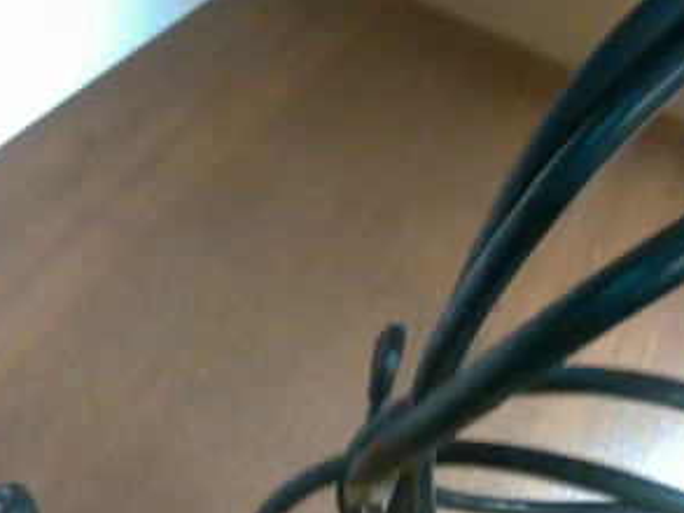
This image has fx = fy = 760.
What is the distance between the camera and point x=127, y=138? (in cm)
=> Roughly 68.0 cm from the viewpoint.
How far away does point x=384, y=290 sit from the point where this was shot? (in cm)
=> 61.3 cm from the camera.
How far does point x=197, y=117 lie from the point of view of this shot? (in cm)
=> Somewhere near 71.1 cm.
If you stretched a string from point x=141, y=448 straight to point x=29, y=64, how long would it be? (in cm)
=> About 33.4 cm, straight-line.
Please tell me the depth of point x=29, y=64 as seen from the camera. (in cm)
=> The camera is 63.9 cm from point x=29, y=64.
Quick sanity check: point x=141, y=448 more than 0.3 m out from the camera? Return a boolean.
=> true
